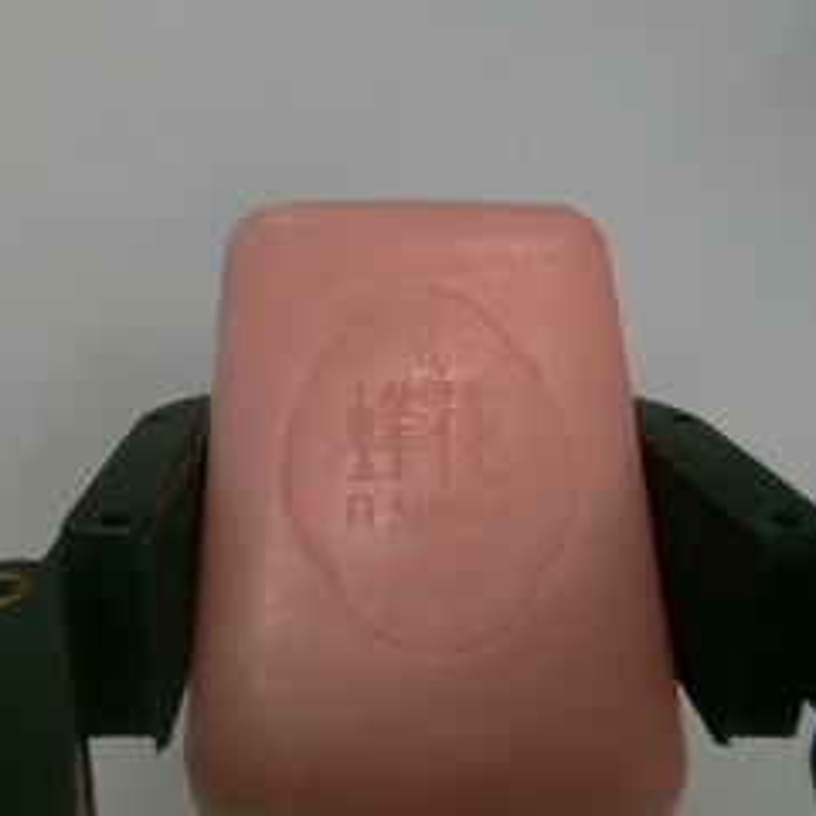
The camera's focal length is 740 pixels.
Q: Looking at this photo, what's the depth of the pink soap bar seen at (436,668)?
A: 7.2 centimetres
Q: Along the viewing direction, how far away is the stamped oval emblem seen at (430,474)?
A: 7.8 centimetres
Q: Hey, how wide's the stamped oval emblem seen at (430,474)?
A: 3.2 centimetres
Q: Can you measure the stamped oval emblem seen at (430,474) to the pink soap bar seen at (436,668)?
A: 1.9 centimetres
